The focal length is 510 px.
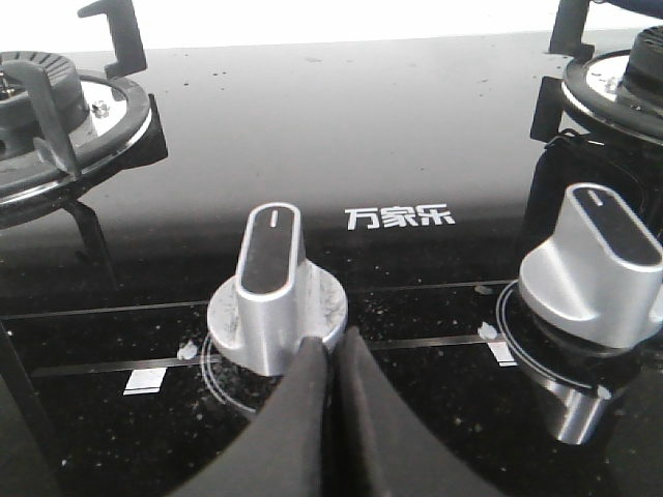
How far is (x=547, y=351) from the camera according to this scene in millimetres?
169

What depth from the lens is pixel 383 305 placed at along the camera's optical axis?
0.638ft

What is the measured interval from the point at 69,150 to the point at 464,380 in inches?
8.44

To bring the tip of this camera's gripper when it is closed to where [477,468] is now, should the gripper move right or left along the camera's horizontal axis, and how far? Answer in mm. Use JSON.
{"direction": "right", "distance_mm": 39}

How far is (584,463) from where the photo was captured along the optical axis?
5.41 inches

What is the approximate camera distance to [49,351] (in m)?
0.181

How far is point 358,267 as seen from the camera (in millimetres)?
214

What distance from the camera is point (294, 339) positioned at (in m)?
0.140

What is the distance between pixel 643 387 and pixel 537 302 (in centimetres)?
3.8

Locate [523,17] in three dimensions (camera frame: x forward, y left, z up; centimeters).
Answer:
(56.2, -20.9, 23.0)

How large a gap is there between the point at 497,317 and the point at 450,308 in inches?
0.67

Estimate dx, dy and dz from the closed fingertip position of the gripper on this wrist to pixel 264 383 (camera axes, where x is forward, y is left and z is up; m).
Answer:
(0.046, 0.021, -0.016)

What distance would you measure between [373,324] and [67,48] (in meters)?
0.503

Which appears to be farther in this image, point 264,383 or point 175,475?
point 264,383

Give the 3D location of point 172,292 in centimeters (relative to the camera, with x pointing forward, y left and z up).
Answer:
(20.4, 6.4, -2.6)

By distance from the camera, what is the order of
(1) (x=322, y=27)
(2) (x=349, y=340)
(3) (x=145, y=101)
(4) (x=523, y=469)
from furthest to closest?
(1) (x=322, y=27) > (3) (x=145, y=101) > (4) (x=523, y=469) > (2) (x=349, y=340)

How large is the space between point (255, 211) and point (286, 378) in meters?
0.082

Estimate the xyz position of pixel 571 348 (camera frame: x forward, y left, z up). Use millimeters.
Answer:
(166, -77, -39)

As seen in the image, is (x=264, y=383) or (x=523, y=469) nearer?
(x=523, y=469)

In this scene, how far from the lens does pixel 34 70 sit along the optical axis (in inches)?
8.45

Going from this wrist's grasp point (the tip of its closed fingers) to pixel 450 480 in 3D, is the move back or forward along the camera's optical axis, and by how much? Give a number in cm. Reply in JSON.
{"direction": "back", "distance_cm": 5.2}

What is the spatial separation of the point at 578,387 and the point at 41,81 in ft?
0.773

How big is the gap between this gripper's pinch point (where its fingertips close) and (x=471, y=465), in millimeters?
53

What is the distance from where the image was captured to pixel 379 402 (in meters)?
0.085

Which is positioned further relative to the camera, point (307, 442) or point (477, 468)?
point (477, 468)

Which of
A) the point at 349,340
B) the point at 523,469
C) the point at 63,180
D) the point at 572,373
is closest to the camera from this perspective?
the point at 349,340

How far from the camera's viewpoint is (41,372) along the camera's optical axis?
0.173 metres
